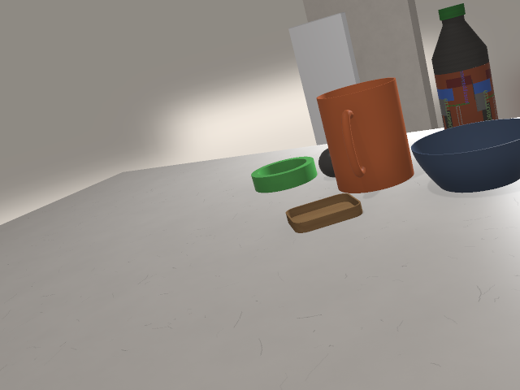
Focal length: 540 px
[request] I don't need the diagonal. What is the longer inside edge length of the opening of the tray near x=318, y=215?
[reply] 75 mm
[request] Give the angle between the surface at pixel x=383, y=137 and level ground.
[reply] 90°
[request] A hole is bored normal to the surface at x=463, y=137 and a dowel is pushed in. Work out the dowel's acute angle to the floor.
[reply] 20°
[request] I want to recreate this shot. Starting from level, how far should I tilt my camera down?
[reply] 14°
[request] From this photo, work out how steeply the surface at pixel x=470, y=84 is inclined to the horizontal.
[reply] 90°
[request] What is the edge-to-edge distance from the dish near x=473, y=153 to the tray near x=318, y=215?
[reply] 76 mm
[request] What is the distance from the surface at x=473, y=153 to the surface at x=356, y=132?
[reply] 151 mm
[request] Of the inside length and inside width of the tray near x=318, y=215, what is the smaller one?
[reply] 60 mm
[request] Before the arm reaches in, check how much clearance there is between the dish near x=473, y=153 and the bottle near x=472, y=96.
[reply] 17 mm
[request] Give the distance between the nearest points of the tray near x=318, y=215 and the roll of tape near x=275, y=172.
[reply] 136 mm
